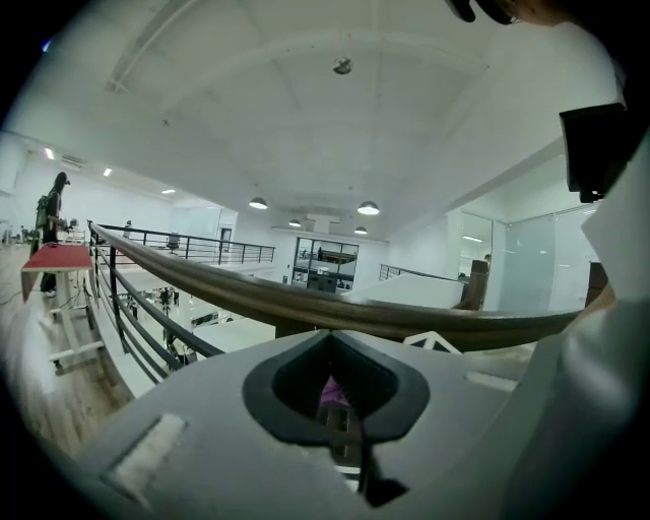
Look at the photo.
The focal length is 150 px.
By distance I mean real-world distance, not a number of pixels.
Query: Between the spot at (428,304) and the spot at (239,166), what's the distance? Tell me briefly.
Result: Straight line: 5.76 m.
Query: How much more depth does the spot at (259,218) have than the spot at (335,174)? Tell me briefly.
Result: 2.57 m.
Query: If you measured from the camera, would the spot at (456,182) or the spot at (429,206) be closer? Tell me briefly.
Result: Looks like the spot at (456,182).
